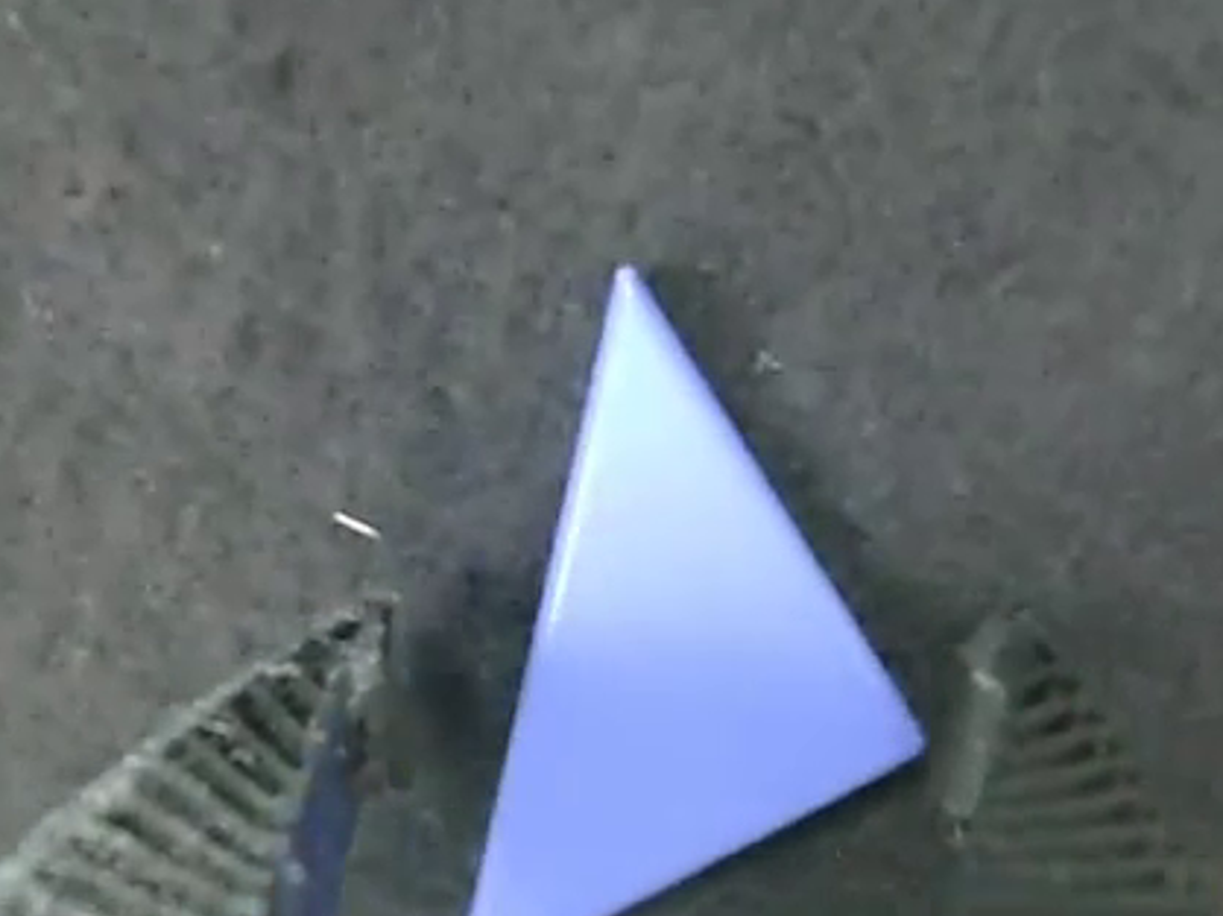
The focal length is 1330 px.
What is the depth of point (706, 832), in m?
0.125
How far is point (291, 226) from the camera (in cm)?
13.5
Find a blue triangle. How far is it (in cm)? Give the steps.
Position in the image: (706, 697)
Endpoints: (535, 626), (906, 710)
Apparent size = sqrt((906 - 535)^2 + (710 - 626)^2) = 380 px
Actual size ≈ 3.5 cm
Distance = focal length * actual size / apparent size = 1330 * 3.5 / 380 = 12.2 cm
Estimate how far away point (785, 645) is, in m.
0.122
